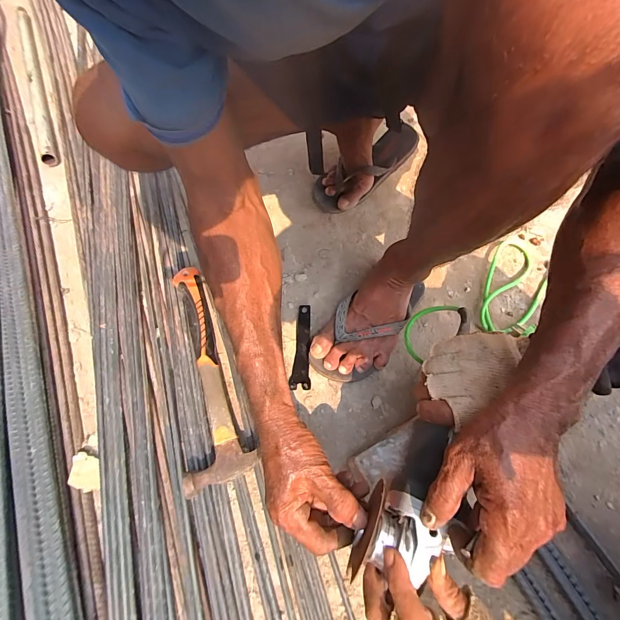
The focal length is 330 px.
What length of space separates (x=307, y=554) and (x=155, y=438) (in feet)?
0.796

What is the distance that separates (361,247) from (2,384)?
1.971 ft

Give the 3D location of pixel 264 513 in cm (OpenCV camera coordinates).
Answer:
(-5.8, 26.0, 42.0)

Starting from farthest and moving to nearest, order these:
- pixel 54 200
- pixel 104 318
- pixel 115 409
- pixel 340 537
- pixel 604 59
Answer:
pixel 54 200, pixel 104 318, pixel 115 409, pixel 340 537, pixel 604 59

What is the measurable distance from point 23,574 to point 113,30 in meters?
0.539

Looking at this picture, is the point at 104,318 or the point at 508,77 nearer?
the point at 508,77

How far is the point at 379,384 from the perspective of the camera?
1.616 ft

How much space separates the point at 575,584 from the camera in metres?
0.382

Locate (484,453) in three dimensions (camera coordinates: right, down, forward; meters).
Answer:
(0.137, 0.113, 0.257)

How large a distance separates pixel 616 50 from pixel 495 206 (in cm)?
9.6

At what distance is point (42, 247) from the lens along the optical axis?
2.122 feet

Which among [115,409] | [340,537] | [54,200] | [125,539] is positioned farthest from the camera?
[54,200]

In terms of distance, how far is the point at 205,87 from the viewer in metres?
0.247

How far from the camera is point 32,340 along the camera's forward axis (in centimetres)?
50.9

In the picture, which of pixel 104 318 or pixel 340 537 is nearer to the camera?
pixel 340 537

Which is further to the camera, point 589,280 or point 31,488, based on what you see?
point 31,488

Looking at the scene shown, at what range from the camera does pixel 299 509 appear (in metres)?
0.298

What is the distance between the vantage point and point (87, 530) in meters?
0.406

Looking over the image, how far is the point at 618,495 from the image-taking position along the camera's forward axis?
0.440 meters

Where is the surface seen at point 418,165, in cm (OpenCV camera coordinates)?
(24.8, -33.0, 75.1)

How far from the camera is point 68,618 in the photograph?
1.127ft

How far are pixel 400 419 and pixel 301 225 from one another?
1.313ft

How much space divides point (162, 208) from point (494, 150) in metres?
0.638
